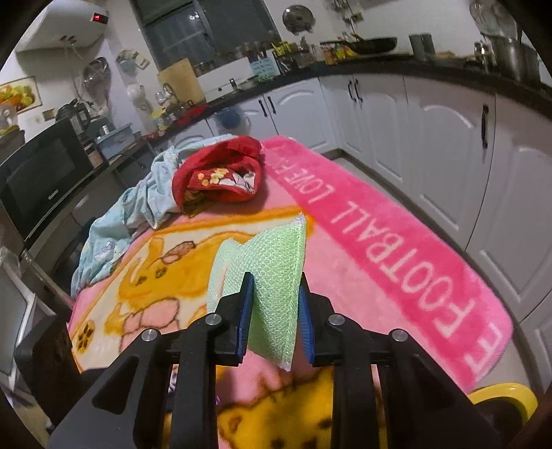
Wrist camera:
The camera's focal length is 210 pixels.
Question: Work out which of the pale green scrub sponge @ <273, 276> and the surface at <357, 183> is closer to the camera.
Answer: The pale green scrub sponge @ <273, 276>

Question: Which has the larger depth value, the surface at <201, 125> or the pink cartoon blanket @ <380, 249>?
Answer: The surface at <201, 125>

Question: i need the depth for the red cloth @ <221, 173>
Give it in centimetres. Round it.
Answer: 37 centimetres

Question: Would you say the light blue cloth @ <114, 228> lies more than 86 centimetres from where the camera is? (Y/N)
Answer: N

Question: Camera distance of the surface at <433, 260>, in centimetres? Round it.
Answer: 19 centimetres

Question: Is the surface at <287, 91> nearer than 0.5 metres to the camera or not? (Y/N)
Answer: N

